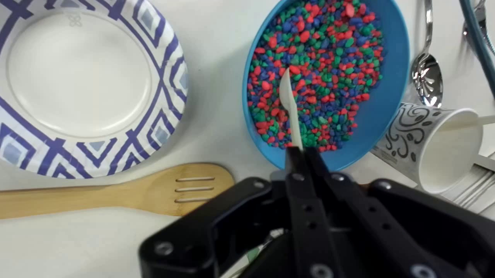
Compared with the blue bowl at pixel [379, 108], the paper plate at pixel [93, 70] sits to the left in the photo.
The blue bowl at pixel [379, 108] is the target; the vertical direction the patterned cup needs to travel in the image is up.
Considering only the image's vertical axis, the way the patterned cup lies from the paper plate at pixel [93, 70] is down.
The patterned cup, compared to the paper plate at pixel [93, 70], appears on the right side in the image.
